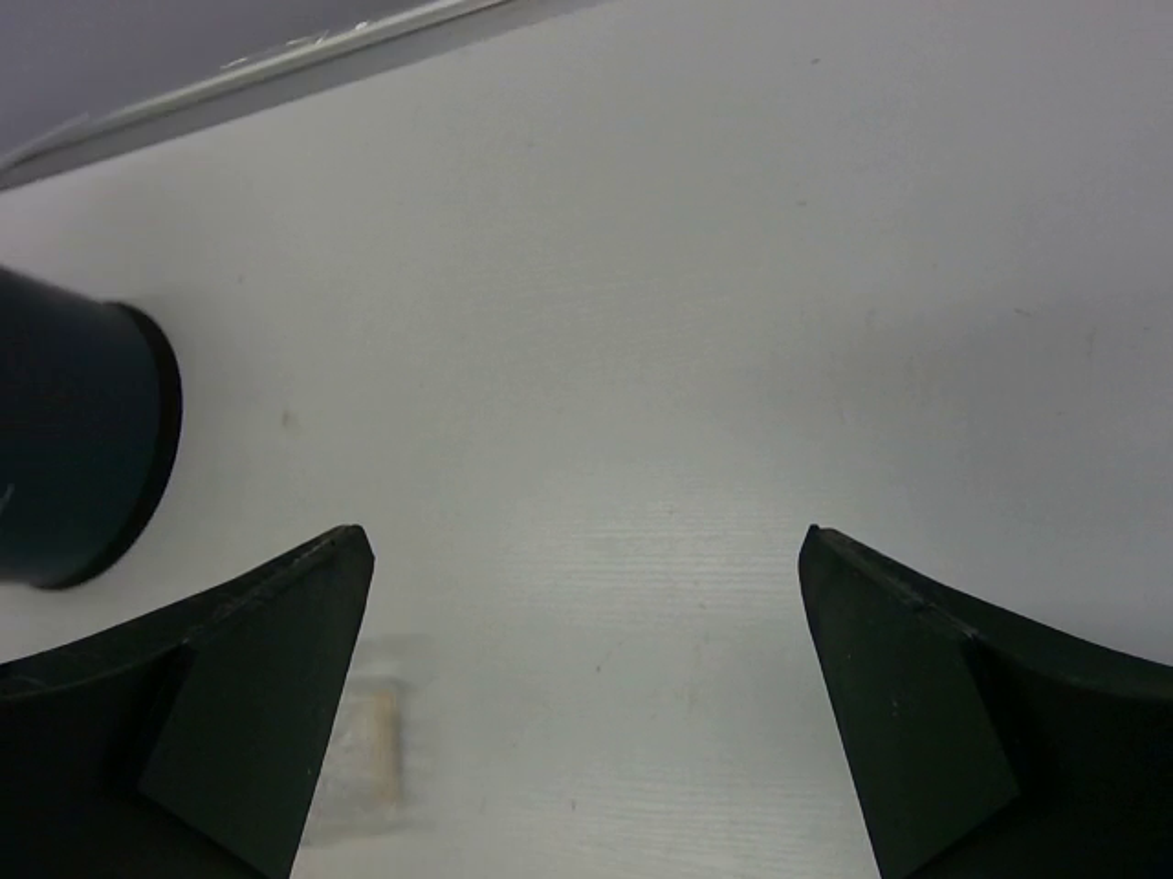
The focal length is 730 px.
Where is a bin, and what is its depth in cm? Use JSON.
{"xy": [74, 458], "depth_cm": 47.2}
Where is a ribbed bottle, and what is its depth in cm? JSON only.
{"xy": [367, 748], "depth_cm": 41.5}
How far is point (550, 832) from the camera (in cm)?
36.5
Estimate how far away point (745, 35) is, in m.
0.41
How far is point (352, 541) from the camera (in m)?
0.14
